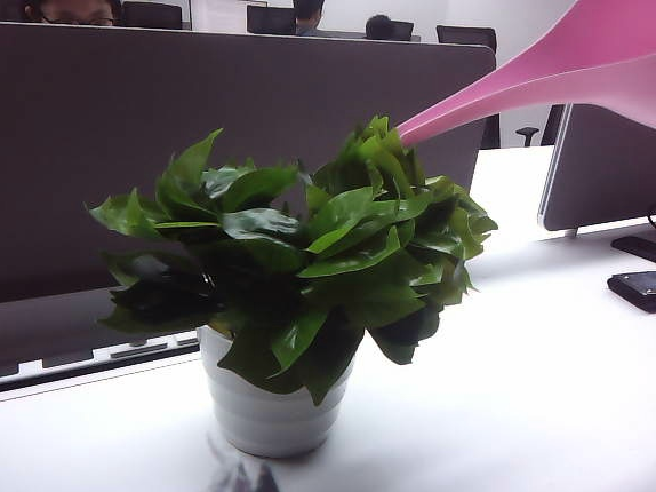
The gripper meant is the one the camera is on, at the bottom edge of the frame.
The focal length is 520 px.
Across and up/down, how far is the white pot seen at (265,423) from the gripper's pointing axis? 23 millimeters left, then 250 millimeters down
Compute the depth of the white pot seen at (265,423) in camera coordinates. 449 millimeters
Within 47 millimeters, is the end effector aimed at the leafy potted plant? No
